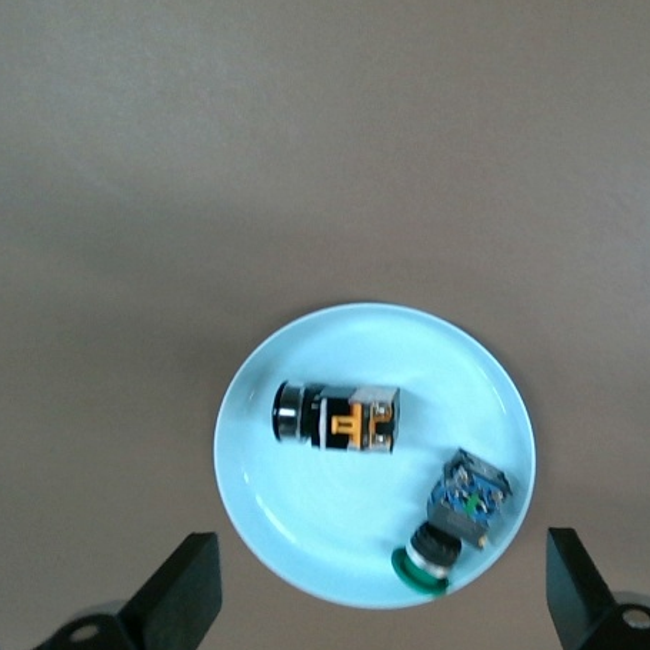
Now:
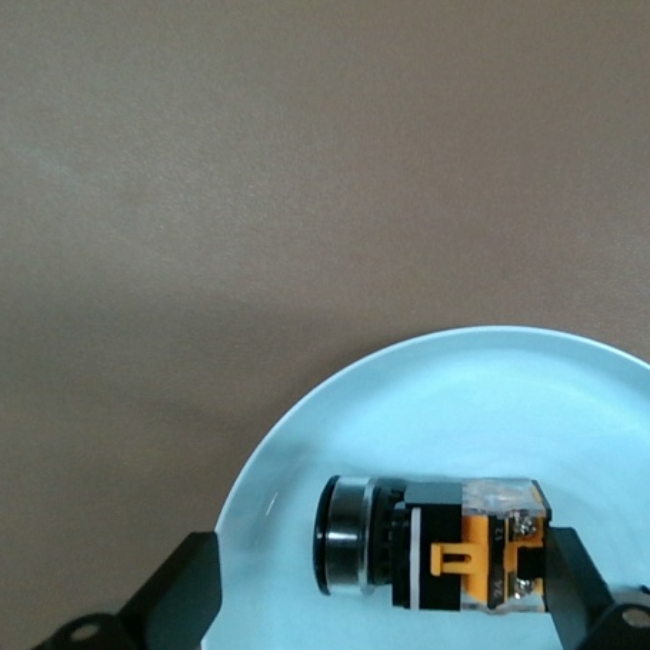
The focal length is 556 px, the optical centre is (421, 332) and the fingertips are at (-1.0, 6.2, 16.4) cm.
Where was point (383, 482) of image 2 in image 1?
[311, 384]
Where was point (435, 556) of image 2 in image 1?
[334, 423]
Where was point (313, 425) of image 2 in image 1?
[275, 351]
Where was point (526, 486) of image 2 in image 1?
[393, 391]
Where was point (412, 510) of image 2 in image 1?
[321, 400]
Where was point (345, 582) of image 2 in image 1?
[289, 434]
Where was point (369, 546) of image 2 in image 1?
[301, 417]
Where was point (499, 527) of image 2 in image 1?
[367, 410]
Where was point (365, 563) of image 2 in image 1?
[298, 425]
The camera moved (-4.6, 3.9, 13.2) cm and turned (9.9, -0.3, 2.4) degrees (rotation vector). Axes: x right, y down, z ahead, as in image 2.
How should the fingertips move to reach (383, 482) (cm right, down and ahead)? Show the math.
In image 1: (311, 384)
Lens distortion: small
Without the rotation = (311, 384) rotated by (-9.9, 0.3, -2.4) degrees = (315, 488)
Parallax in x = 315 - 383 = -68 px
Pixels from centre = 315 - 421 = -106 px
Depth = (focal length · move right - pixels from centre · move ahead) / parallax = (556 · (-4.6) - (-106) · 13.2) / (-68) = (-2557.6 - (-1399.2)) / (-68) = -1158.4 / (-68) = 17.0 cm
Right of the camera = (x - centre x) · depth / focal length = (383 - 421) · 17.0 / 556 = -1.2 cm
Down from the camera = (y - centre y) · depth / focal length = (482 - 332) · 17.0 / 556 = 4.6 cm
From the fingertips = (right, down, depth) - fingertips = (-1.2, 4.6, 17.0) - (-1.0, 6.2, 16.4) = (-0.2, -1.6, 0.6) cm
If I closed now, would that point be between the fingertips? maybe
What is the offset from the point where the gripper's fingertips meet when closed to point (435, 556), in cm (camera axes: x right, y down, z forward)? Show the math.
In image 1: (334, 423)
Lens distortion: small
Without the rotation = (334, 423) rotated by (-9.9, 0.3, -2.4) degrees = (339, 529)
Parallax in x = 339 - 435 = -96 px
Pixels from centre = 339 - 421 = -82 px
Depth = (focal length · move right - pixels from centre · move ahead) / parallax = (556 · (-4.6) - (-82) · 13.2) / (-96) = (-2557.6 - (-1082.4)) / (-96) = -1475.2 / (-96) = 15.4 cm
Right of the camera = (x - centre x) · depth / focal length = (435 - 421) · 15.4 / 556 = 0.4 cm
Down from the camera = (y - centre y) · depth / focal length = (556 - 332) · 15.4 / 556 = 6.2 cm
From the fingertips = (right, down, depth) - fingertips = (0.4, 6.2, 15.4) - (-1.0, 6.2, 16.4) = (1.4, 0.0, -1.0) cm
If I closed now, would that point be between the fingertips? yes
